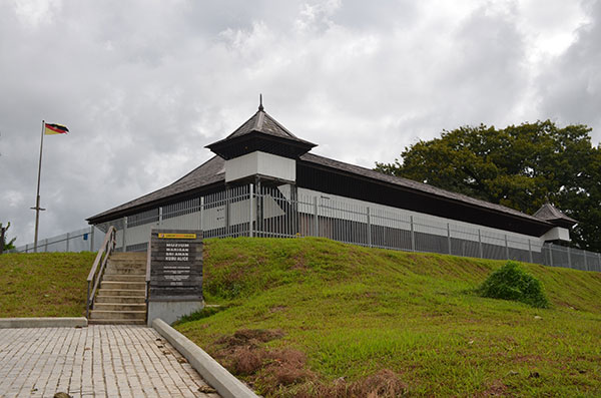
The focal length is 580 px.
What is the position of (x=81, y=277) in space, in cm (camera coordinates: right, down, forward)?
(-676, 241, 1800)

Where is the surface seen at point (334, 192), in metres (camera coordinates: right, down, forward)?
(1.51, -0.27, 26.25)

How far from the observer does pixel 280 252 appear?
17.2 m

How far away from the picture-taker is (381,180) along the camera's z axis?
2781 cm

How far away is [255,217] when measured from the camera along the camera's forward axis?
2100 centimetres

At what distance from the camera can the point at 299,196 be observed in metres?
24.0

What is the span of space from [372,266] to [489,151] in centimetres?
3971

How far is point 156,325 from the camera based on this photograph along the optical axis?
512 inches

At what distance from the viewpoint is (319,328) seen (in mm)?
10141

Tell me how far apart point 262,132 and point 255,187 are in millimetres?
2125

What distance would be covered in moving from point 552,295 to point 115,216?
72.0ft

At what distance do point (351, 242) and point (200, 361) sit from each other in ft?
50.2

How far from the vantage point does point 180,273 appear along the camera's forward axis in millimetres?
14320

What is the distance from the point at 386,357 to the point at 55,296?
465 inches

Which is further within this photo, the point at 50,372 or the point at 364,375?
the point at 50,372

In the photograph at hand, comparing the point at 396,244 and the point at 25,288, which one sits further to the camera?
the point at 396,244

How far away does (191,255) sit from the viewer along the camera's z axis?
14.6 metres

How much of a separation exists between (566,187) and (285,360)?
49.9 m

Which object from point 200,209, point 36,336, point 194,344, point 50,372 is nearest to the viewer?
point 50,372

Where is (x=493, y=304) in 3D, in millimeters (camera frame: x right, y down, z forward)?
(4360, 2378, 13180)

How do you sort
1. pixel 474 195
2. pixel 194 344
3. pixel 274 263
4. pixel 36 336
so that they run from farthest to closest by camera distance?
pixel 474 195, pixel 274 263, pixel 36 336, pixel 194 344

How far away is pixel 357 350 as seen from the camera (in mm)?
7621

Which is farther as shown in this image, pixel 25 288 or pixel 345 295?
pixel 25 288
